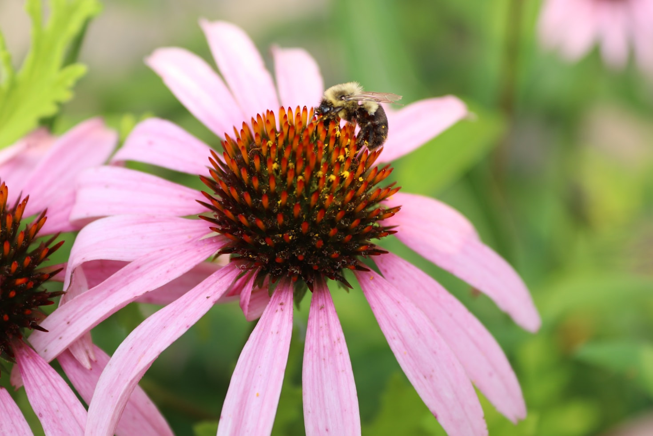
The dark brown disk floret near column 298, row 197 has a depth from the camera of 0.165 metres.
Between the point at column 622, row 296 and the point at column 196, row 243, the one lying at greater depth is the point at column 622, row 296.
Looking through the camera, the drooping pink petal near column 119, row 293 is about 0.151 metres away.
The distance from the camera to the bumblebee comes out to 0.173 metres.
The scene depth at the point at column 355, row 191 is 0.167 metres.
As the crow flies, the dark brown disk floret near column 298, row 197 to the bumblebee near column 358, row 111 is 0.021 metres.
